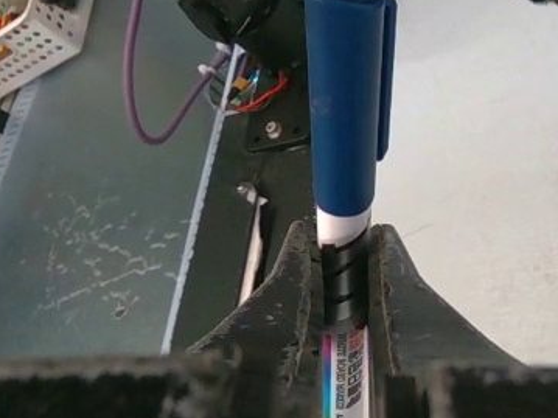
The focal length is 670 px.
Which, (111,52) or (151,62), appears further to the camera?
(111,52)

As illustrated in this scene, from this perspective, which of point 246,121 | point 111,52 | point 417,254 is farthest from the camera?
point 111,52

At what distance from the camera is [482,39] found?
1.537ft

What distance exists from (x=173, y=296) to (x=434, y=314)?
0.474m

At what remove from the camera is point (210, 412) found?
0.129ft

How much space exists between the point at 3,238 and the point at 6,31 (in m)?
0.238

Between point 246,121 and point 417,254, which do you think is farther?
point 246,121

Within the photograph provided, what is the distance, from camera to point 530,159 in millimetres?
407

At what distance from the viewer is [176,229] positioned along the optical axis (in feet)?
1.916

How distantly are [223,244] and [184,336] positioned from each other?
75 millimetres

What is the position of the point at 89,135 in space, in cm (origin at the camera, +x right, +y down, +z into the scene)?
(-20.0, -7.9, 73.7)

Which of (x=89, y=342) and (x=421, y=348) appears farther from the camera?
(x=89, y=342)

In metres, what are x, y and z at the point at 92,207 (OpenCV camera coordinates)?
(-0.179, -0.003, 0.675)

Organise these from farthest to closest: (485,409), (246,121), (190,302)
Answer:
1. (246,121)
2. (190,302)
3. (485,409)

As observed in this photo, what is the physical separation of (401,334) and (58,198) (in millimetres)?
682

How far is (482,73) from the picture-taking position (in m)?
0.457

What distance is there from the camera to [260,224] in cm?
52.3

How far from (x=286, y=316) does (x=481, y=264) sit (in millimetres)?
331

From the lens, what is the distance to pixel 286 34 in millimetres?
532

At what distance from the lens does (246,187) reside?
547mm

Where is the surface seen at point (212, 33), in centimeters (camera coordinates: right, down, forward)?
(-5.0, -13.3, 50.5)

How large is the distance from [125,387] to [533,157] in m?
0.409

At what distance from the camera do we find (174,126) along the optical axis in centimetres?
64.8
